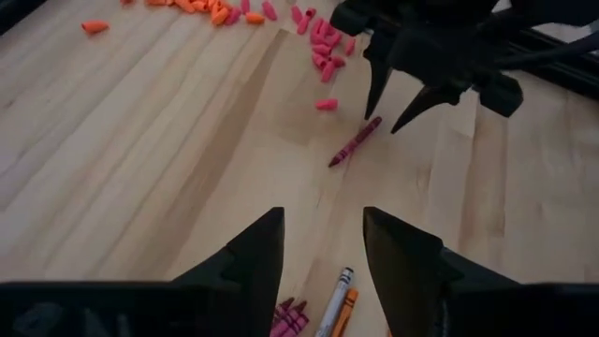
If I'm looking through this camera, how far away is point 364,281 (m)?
0.273 m
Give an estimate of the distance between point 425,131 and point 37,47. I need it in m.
0.434 m
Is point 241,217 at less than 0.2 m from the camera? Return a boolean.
False
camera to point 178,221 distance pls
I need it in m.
0.265 m
